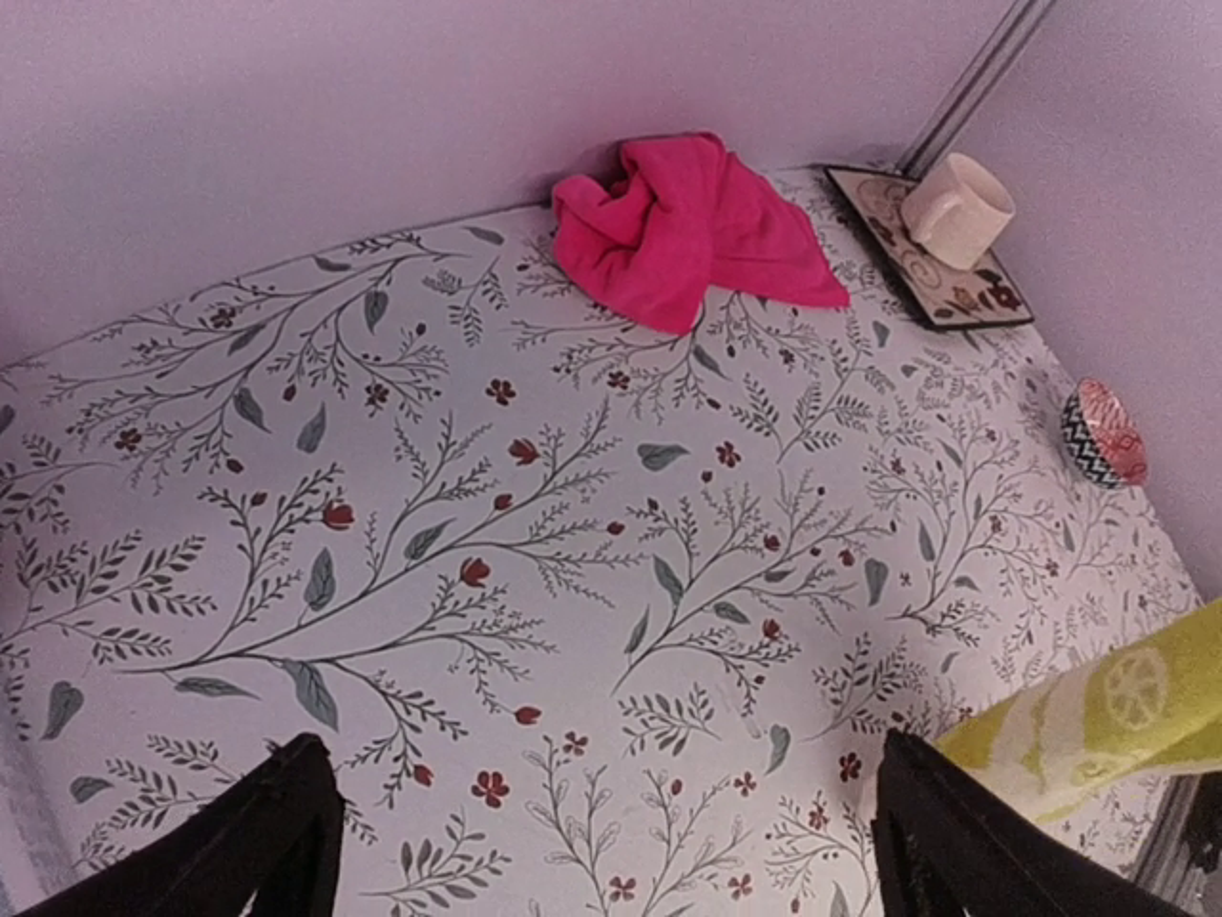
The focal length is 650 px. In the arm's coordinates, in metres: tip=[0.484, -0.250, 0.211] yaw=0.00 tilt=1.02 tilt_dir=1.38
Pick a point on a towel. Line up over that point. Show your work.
Towel: pixel (694, 220)
Where the gripper would land: (469, 788)
Error right in the image ≈ 0.098 m
Error up in the image ≈ 0.320 m
Image right, in the arm's axes = (cos(yaw), sin(yaw)) = (cos(0.00), sin(0.00)) = (1.000, 0.000)
Image up, in the arm's axes = (-sin(yaw), cos(yaw)) = (0.000, 1.000)
Move = error right × image right + error up × image up = 0.098 × (1.000, 0.000) + 0.320 × (0.000, 1.000) = (0.098, 0.320) m
New position = tip + move = (0.484, -0.250) + (0.098, 0.320) = (0.582, 0.070) m
Distance to move = √(0.098² + 0.320²) = 0.335 m
Already lined up (within 0.02 m)? 0.335 ≥ 0.02, so no
